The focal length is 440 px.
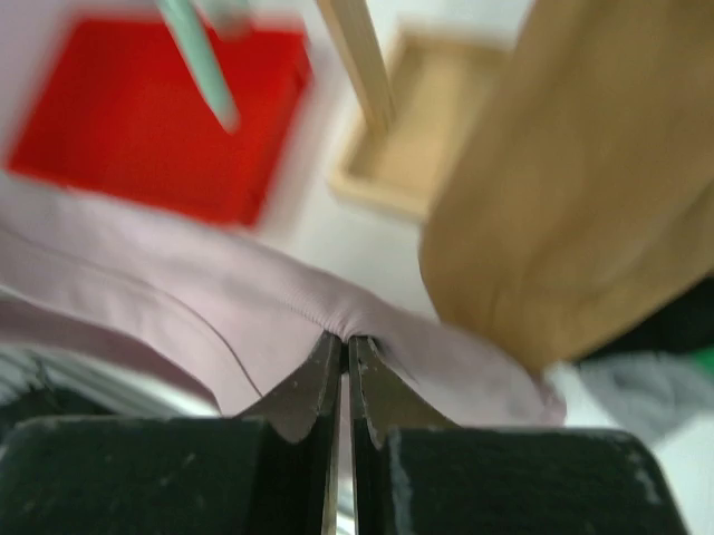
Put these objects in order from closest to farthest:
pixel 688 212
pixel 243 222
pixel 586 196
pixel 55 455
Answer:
pixel 55 455
pixel 688 212
pixel 586 196
pixel 243 222

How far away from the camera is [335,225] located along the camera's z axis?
57.8cm

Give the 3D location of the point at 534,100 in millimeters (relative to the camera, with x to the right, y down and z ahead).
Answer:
(123, -118, 300)

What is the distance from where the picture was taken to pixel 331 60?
64.9cm

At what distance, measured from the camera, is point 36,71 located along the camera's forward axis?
0.687m

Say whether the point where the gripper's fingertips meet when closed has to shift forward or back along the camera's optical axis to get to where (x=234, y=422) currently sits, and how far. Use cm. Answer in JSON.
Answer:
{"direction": "back", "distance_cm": 11.5}

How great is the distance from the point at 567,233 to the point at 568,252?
1.7 cm

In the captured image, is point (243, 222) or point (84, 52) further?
point (84, 52)

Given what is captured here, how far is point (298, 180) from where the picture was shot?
611 mm

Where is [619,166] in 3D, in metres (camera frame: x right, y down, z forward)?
(0.173, -0.069, 0.284)

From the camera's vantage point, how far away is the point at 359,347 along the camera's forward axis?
0.117 metres

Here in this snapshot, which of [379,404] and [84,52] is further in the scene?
[84,52]

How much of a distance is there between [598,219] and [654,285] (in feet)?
0.195

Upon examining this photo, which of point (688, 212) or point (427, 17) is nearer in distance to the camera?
point (688, 212)

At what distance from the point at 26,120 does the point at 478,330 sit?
2.423ft

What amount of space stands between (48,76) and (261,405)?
2.747 ft

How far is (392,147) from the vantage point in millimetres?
579

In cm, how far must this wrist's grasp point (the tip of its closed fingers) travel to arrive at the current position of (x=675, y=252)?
20.2

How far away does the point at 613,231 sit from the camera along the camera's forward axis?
0.281 metres

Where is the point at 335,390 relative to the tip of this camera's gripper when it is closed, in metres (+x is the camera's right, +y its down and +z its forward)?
(-0.001, 0.004, -0.059)

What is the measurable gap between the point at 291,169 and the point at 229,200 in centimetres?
10.1

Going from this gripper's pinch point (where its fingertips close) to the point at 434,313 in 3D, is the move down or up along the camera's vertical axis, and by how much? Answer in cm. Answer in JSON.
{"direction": "down", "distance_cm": 3.0}

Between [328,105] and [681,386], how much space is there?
0.542 m

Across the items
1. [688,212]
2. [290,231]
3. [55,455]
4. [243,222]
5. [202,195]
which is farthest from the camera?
[202,195]

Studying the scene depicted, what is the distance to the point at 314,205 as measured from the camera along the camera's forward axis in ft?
1.950

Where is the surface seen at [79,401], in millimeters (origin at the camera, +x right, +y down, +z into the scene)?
(-391, 184, 609)

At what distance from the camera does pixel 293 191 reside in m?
0.609
